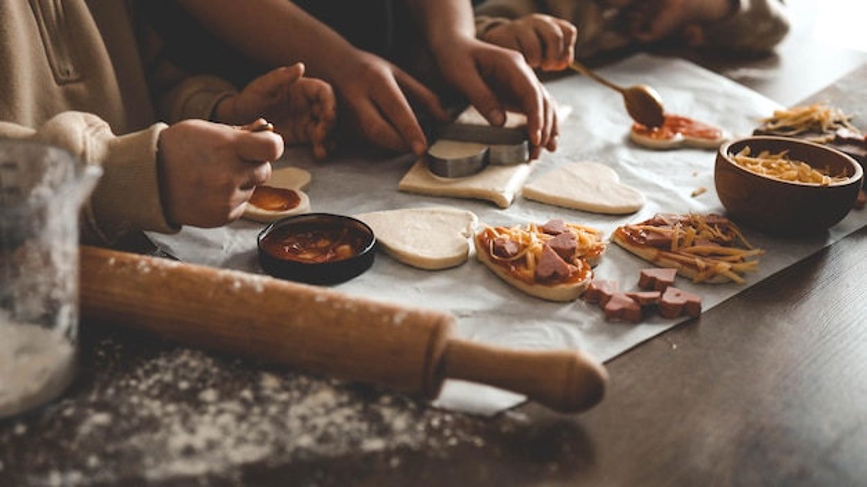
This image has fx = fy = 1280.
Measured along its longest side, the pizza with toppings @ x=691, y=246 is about 111 mm.
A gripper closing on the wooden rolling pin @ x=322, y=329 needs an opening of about 52 mm.
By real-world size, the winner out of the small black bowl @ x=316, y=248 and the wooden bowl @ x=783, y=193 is the wooden bowl.
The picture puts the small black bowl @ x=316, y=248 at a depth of 945 mm.
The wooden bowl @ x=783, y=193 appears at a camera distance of 972 mm.
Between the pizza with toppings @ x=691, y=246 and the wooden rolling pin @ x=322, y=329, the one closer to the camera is the wooden rolling pin.
